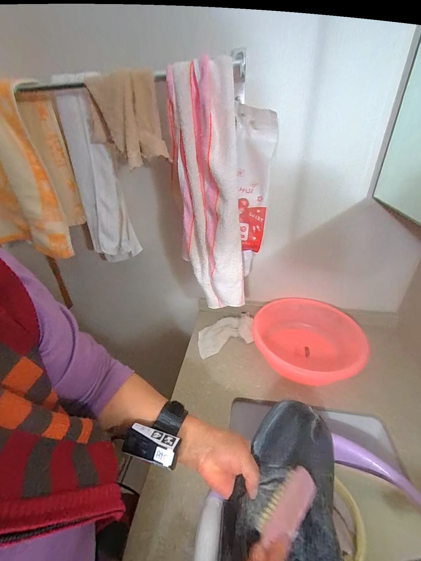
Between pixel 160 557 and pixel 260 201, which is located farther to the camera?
pixel 260 201

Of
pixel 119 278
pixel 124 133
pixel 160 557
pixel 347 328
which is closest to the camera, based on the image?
pixel 160 557

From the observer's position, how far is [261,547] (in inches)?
10.19

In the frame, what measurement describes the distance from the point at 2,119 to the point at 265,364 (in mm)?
756

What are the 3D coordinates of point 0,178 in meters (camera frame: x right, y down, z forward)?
(-0.458, -0.223, 0.511)

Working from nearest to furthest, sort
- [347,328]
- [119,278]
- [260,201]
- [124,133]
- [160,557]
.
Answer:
[160,557] < [124,133] < [260,201] < [347,328] < [119,278]

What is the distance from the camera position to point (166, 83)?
37.8 cm

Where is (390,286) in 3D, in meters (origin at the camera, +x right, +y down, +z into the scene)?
(0.464, 0.016, 0.604)

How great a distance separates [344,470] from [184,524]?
10.56 inches

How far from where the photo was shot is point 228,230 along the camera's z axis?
1.428 feet

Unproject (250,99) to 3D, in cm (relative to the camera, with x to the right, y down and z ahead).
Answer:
(9.2, -41.0, 53.1)

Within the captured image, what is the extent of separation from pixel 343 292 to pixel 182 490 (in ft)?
1.910

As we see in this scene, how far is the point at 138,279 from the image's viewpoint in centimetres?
82.3

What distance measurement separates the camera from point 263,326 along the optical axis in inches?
25.06

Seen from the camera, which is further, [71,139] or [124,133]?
[71,139]

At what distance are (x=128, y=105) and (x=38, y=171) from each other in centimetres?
26.3

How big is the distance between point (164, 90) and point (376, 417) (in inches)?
28.37

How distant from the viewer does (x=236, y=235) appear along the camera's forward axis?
0.456 metres

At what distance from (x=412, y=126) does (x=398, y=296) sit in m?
0.391

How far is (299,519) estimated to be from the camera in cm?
29.5

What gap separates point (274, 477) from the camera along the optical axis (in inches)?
12.54

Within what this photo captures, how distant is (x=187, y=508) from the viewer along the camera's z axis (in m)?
0.357

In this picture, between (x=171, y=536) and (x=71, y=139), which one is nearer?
(x=171, y=536)
